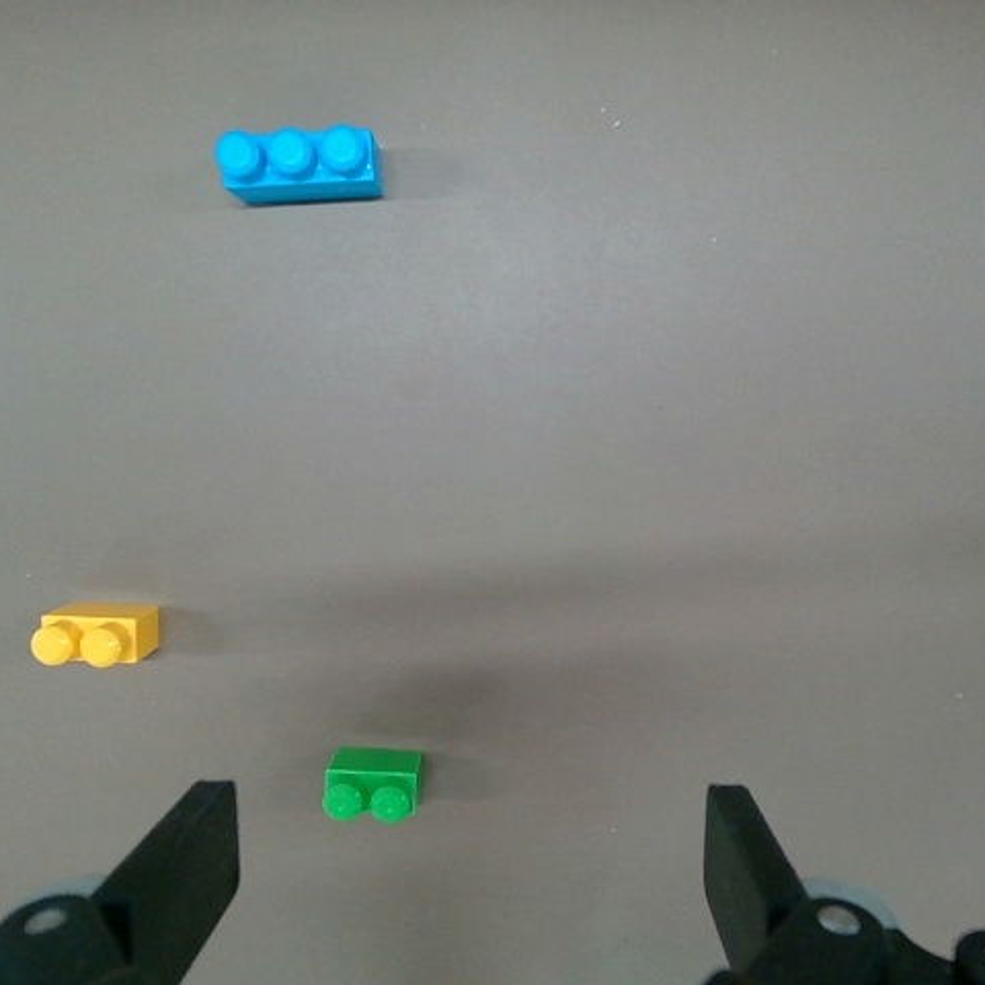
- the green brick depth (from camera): 0.54 meters
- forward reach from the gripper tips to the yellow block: 0.35 meters
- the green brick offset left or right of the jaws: left 0.09 meters
